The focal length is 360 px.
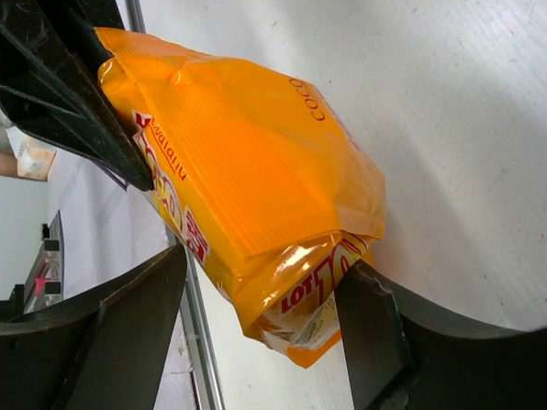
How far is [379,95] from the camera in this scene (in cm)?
23.3

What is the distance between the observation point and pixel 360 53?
0.817 ft

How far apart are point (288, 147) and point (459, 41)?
0.155m

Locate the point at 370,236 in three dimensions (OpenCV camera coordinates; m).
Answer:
(0.031, 0.010, 0.114)

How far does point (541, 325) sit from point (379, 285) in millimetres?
111

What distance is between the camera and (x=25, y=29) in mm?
132

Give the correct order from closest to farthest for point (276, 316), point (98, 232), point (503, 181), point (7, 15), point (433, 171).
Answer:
1. point (276, 316)
2. point (7, 15)
3. point (503, 181)
4. point (433, 171)
5. point (98, 232)

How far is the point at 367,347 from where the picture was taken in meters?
0.096

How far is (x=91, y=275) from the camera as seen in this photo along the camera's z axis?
659mm

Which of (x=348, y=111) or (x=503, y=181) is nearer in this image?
(x=503, y=181)

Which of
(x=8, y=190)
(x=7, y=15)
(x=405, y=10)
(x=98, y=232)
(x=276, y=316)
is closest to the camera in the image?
(x=276, y=316)

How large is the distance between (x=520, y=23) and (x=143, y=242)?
1.472ft

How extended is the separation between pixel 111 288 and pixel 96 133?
89mm

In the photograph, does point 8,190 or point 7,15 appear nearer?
point 7,15

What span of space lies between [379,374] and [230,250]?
0.157ft

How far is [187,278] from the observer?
0.387m

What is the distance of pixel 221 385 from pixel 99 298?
27.2 cm

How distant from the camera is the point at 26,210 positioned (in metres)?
2.396

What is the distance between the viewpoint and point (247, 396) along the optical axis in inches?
11.55

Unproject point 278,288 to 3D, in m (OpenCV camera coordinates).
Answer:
(0.001, 0.023, 0.096)

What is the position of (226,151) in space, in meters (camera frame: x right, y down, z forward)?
(-0.013, -0.015, 0.103)

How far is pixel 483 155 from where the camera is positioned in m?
0.182

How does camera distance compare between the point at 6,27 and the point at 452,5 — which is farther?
the point at 452,5
